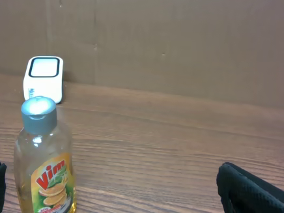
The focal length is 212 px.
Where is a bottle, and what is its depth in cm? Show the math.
Position in the image: (43, 157)
Edges: (13, 156), (71, 153)
Size in the image = √((71 − 13)² + (156 − 153)²) = 58 px
Actual size ≈ 5.6 cm
Distance = focal length × actual size / size in the image = 212 × 5.6 / 58 = 20.5 cm
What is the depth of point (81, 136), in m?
0.42
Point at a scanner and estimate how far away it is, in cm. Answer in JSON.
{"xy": [44, 77], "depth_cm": 51.2}
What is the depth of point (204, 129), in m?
0.47
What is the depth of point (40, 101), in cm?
19.9
